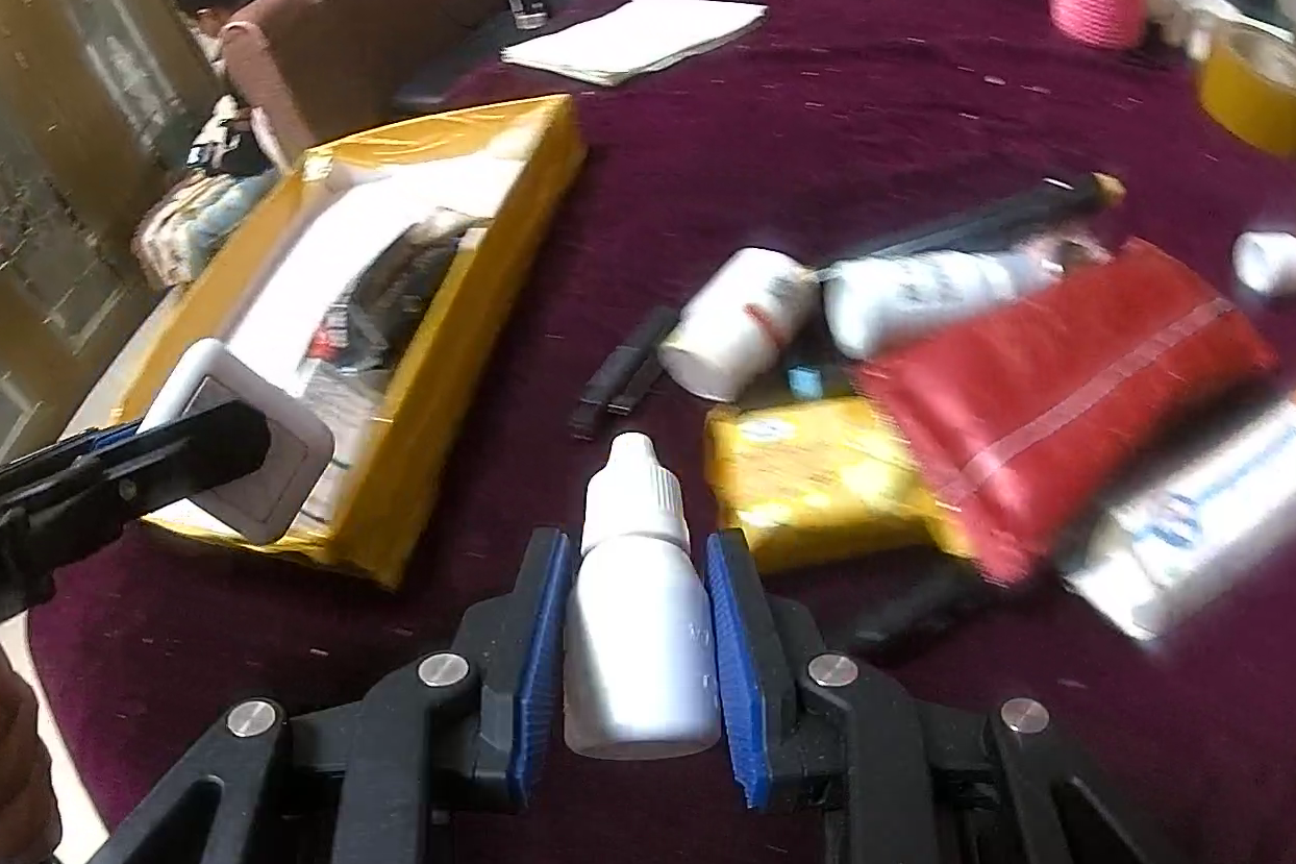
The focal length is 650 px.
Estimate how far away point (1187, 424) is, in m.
0.154
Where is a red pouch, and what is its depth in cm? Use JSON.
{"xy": [1063, 381], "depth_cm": 16.6}
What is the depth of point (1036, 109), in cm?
31.4
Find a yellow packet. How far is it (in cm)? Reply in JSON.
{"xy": [823, 474], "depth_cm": 18.5}
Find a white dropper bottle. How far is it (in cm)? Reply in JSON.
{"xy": [631, 610], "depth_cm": 10.3}
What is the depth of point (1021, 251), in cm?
21.1
